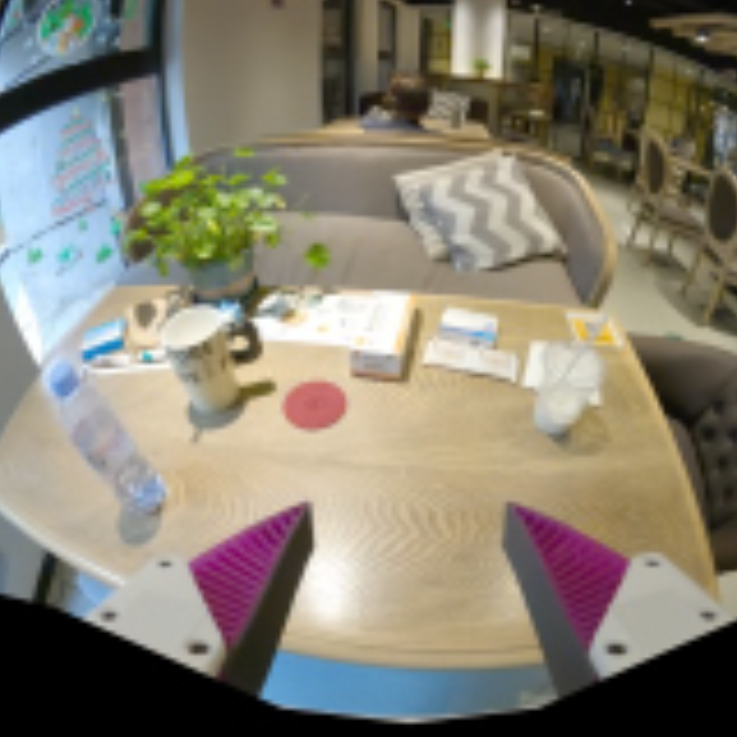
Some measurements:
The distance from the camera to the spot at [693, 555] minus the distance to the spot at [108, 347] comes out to -12.8 inches.
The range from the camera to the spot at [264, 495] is 17.9 inches.
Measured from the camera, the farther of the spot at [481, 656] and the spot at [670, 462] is the spot at [670, 462].
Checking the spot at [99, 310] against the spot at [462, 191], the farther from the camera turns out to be the spot at [462, 191].
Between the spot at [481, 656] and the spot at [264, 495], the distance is 11.9 inches.
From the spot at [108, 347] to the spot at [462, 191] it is 46.1 inches.
